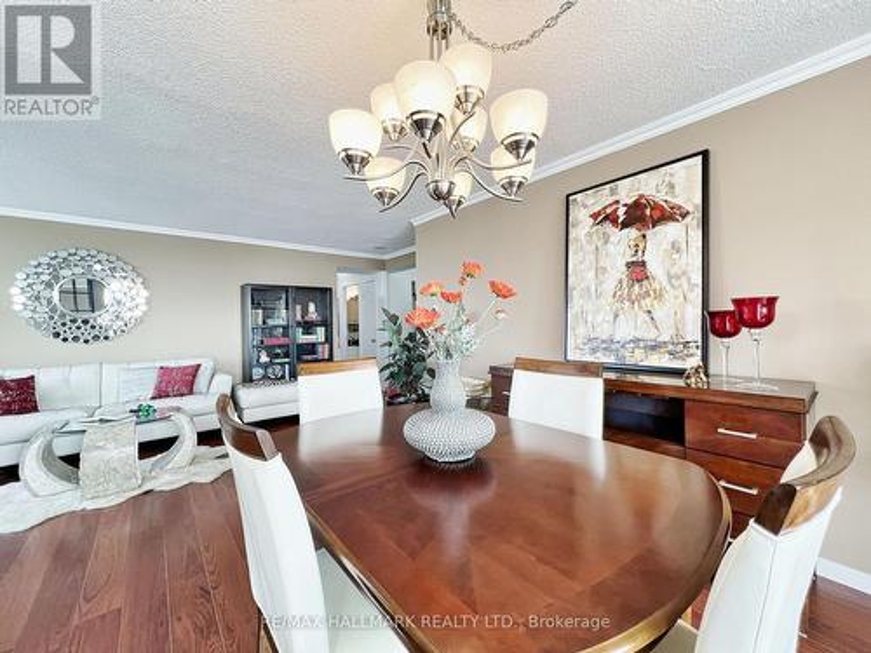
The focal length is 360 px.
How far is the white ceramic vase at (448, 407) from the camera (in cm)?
113.7
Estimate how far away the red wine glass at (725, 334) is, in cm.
170.8
